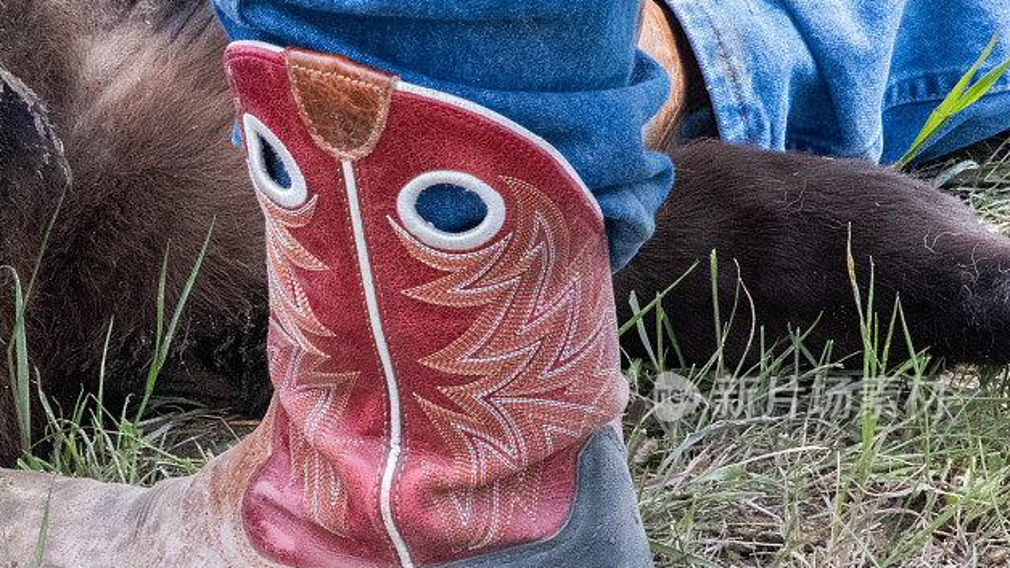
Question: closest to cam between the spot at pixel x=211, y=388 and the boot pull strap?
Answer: The boot pull strap.

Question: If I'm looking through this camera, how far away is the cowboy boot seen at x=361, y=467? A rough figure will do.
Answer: 701 mm.

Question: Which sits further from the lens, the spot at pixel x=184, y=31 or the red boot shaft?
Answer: The spot at pixel x=184, y=31.

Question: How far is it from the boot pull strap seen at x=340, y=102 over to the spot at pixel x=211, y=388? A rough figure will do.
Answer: 364 mm.

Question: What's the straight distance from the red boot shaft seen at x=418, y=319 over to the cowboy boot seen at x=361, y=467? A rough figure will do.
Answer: 66 mm.

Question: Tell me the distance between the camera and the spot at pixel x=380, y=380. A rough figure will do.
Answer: 693 mm.

